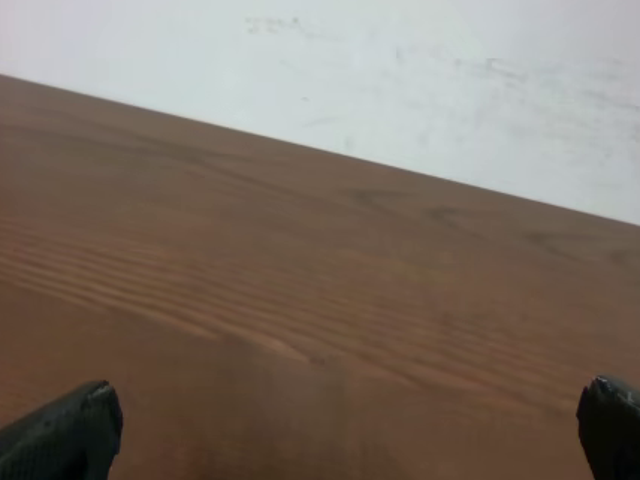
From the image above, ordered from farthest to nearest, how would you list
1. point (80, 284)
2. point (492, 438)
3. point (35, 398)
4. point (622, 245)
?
1. point (622, 245)
2. point (80, 284)
3. point (492, 438)
4. point (35, 398)

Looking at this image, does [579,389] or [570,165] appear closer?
[579,389]

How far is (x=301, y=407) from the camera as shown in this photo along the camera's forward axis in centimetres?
29.1

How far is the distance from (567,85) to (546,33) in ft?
0.202

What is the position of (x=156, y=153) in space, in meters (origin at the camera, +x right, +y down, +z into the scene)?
(-0.174, -0.093, 0.530)

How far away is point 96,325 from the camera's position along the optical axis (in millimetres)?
319

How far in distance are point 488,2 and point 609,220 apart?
307mm

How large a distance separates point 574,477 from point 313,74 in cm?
45.4

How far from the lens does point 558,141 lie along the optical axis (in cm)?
53.8

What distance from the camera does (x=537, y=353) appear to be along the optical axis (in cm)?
36.3

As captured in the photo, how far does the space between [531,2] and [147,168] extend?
423 millimetres

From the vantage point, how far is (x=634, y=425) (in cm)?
7.5

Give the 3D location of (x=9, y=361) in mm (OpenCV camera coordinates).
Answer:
(-176, 69, 287)

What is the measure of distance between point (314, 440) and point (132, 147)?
1.270 ft

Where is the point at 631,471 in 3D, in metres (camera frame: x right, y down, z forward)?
(0.053, 0.040, 0.080)

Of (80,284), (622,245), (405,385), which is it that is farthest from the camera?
(622,245)

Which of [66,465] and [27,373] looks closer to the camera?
[66,465]

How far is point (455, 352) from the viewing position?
0.350 m

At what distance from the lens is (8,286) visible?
334 millimetres

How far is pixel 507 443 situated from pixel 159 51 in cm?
53.3

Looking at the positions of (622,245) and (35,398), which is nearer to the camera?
(35,398)

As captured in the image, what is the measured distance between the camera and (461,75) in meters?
0.520

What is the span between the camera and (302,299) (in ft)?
1.216
